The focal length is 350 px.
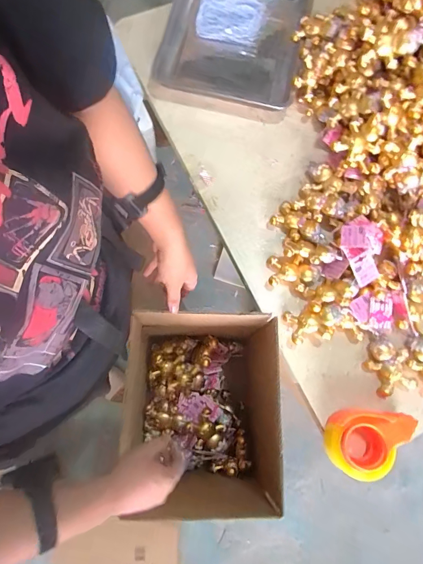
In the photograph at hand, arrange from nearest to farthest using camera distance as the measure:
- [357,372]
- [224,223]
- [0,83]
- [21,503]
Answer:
[0,83] < [21,503] < [357,372] < [224,223]

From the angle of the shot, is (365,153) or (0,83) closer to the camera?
(0,83)

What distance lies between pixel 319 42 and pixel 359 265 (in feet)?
1.791

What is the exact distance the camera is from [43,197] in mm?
239

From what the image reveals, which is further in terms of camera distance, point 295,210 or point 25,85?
point 295,210

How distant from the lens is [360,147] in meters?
0.748

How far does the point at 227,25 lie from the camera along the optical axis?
35.02 inches

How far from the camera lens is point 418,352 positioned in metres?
0.715

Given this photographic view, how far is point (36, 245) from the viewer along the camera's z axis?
0.250m

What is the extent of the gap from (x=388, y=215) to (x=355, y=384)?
1.229 feet

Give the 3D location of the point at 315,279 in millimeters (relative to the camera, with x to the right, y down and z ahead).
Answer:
(214, -5, 741)

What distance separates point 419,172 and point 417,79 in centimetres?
17.7

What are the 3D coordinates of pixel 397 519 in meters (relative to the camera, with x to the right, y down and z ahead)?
(0.654, 0.842, 1.252)

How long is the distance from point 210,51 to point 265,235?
20.64 inches

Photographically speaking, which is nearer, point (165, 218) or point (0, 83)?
point (0, 83)

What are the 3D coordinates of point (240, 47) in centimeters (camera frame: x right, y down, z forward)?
(7.1, -59.4, 90.1)

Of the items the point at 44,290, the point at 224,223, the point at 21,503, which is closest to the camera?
the point at 44,290

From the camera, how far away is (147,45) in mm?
972

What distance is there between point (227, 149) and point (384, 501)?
1.326 meters

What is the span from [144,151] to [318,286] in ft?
1.513

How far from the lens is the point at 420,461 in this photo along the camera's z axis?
4.400ft

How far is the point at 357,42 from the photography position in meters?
0.781

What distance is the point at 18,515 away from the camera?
0.373m
